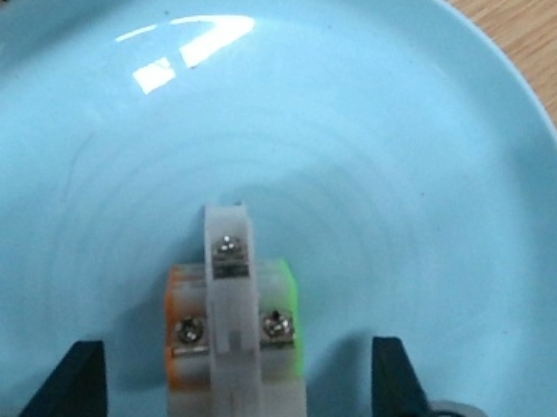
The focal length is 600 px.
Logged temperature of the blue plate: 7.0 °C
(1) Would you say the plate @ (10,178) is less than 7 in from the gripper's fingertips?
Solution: Yes.
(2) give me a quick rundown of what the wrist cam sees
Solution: A light blue plate fills most of the view, with a bit of wood-grain surface at the top right. On the plate is a small translucent plastic piece with orange and green sides and metal screws. Two dark gripper fingertips show at the bottom edge.
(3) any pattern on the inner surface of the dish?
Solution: Yes, there are faint concentric rings on it.
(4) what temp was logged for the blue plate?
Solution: The blue plate's logged temperature is 7.0 °C.
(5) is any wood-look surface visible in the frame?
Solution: Yes, a bit of it shows in the top right corner.
